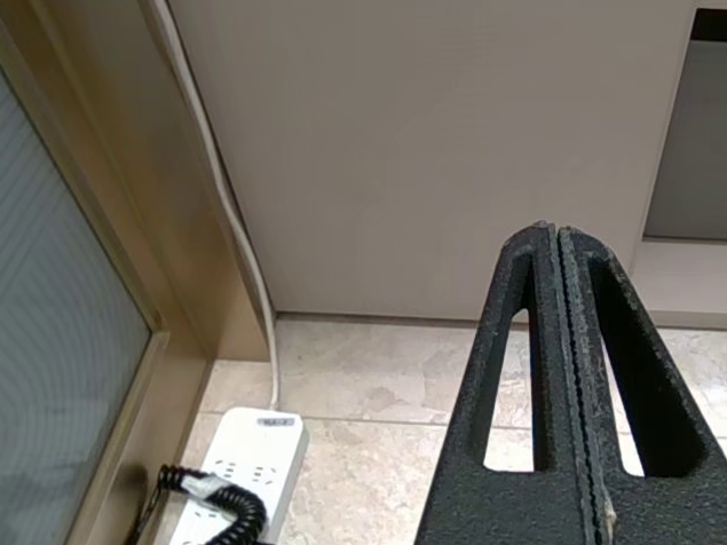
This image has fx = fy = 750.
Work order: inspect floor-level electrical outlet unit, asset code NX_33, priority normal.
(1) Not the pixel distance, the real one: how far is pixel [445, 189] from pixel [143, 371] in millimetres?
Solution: 348 mm
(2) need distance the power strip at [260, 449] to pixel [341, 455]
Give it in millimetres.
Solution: 87 mm
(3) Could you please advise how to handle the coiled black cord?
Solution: Lift it gently, without yanking.
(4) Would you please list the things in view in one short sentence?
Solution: I can see a white power strip, a white cable, a coiled black cord, a gold-brown frame with a greyish panel, a plain flat panel, a tiled floor and black gripper fingers.
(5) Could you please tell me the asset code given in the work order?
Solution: NX_33
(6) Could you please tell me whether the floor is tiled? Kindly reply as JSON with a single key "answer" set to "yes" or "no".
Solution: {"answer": "yes"}
